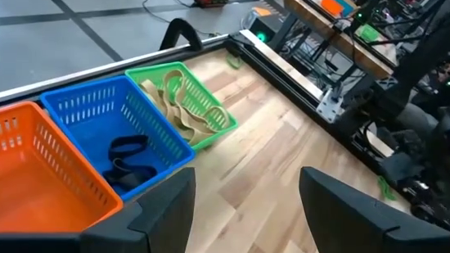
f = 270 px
Give the horizontal offset in the image from the fingertips to the green basket near 198,100. A rough figure will do. Tell me briefly.
Answer:
About 6 centimetres left, I think.
Advance the TCP 30 centimetres along its approach direction: would it remain short of the orange basket near 37,192? Answer yes or no.
Answer:
no
What vertical correction in the tool frame aligns the tool tip with the orange basket near 37,192? A rough figure will do. Answer in a sentence.
Answer:
Shift 10 centimetres down to line up.
Is 70 centimetres more than the distance from the fingertips to the blue basket near 102,110? Answer yes or no.
Answer:
yes
What left-right shift would put the TCP in line with the orange basket near 37,192? A rough figure will do. Tell me briefly.
Answer:
Close to 21 centimetres left.
